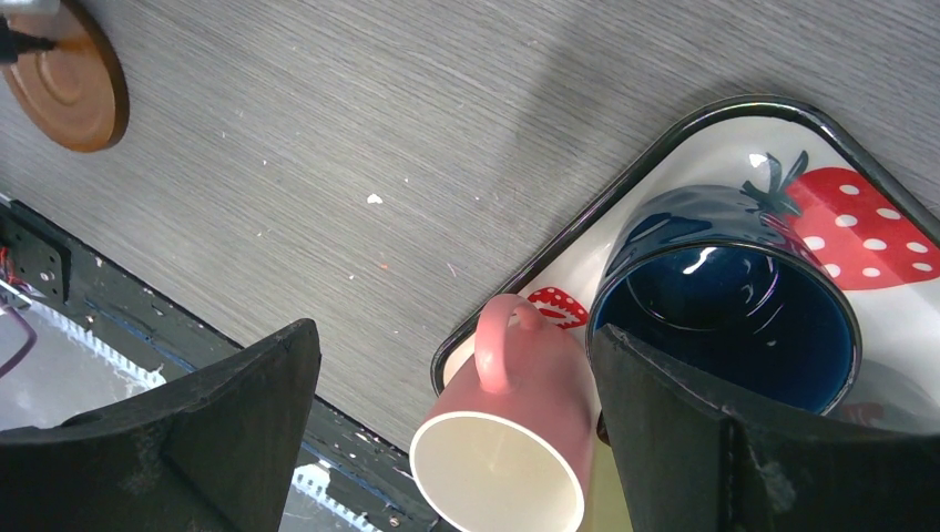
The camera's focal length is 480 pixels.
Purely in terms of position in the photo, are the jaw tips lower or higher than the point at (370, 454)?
In the photo, the jaw tips appear higher than the point at (370, 454).
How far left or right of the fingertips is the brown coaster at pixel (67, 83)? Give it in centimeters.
Should be 27.7 centimeters left.
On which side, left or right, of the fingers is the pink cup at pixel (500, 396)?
The pink cup at pixel (500, 396)? right.
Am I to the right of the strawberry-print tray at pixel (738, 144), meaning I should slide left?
Nope.
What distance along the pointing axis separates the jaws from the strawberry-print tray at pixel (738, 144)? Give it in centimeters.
9.9 centimeters.
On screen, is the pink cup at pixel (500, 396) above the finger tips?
Nope.
